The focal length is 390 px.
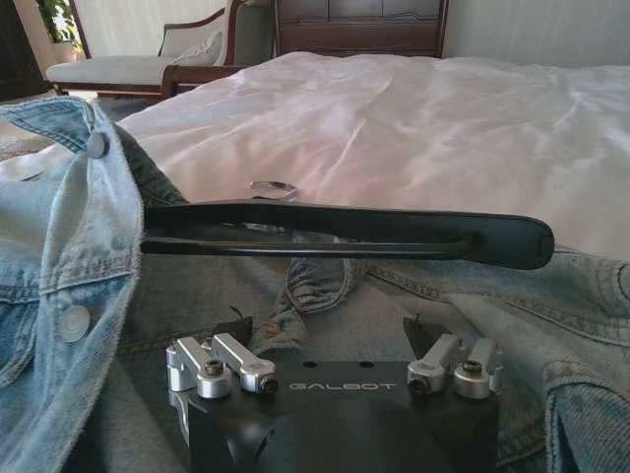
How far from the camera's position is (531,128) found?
565 millimetres

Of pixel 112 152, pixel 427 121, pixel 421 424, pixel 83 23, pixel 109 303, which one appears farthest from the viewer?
pixel 83 23

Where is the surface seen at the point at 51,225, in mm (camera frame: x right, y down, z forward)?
(-147, -8, 216)

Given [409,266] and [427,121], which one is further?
[427,121]

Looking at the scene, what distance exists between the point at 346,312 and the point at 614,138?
52.8 cm

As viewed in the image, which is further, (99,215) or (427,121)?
(427,121)

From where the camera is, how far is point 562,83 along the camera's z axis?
0.88 metres

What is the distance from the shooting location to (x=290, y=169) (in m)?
0.45

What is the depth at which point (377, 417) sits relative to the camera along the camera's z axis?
100mm

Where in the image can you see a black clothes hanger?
[344, 235]

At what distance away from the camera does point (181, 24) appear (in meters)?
3.03

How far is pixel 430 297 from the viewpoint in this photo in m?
0.25

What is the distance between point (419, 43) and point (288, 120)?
210.0cm

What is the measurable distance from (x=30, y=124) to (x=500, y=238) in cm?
31.6

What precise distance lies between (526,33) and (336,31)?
125.3cm

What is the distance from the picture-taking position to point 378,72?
0.93 metres

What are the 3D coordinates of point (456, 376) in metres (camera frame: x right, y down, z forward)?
(0.047, 0.045, 0.124)

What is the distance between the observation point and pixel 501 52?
101.35 inches
